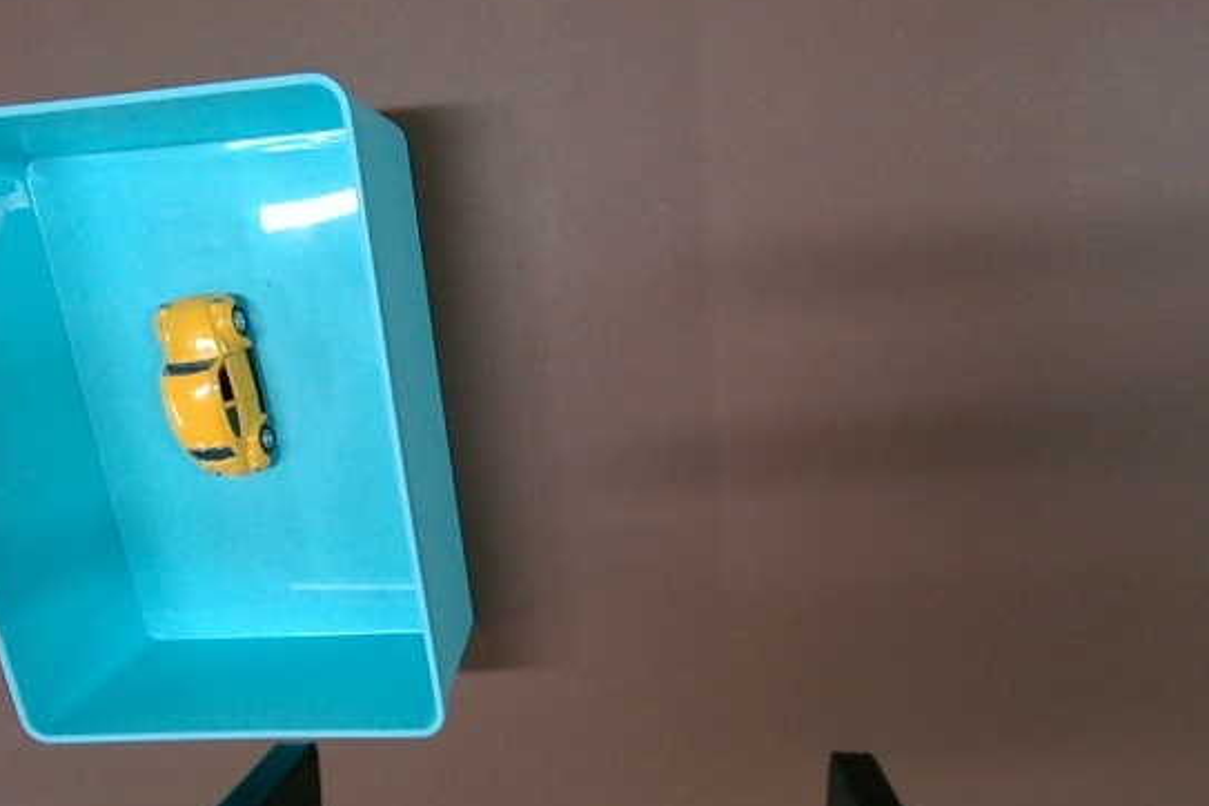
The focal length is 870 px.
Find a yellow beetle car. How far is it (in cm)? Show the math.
Position in the image: (214, 399)
Endpoints: (192, 298), (232, 476)
Span in pixels = √((232 − 192)² + (476 − 298)²) = 182 px
Physical span ≈ 10.3 cm
Depth = focal length × physical span ÷ span in pixels = 870 × 10.3 ÷ 182 = 49.2 cm
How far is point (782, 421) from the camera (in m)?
0.490
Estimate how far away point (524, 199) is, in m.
0.465
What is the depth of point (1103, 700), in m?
0.524
